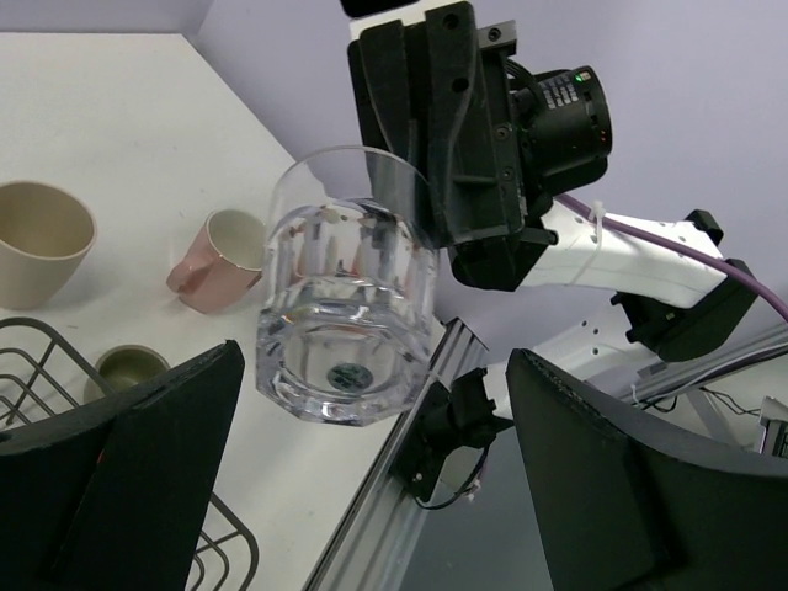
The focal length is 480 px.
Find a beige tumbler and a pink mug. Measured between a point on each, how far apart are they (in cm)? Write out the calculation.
Beige tumbler: at (47, 228), depth ≈ 42.9 cm
Pink mug: at (219, 267), depth ≈ 49.4 cm
Offset in the image plane ≈ 13.8 cm
Depth offset = 49.4 - 42.9 = 6.5 cm
Straight-line distance = √(offset in the image plane² + depth offset²) = √(13.8² + 6.5²) = 15.3 cm
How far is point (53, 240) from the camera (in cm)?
43.4
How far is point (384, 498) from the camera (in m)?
0.602
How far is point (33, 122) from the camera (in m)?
0.541
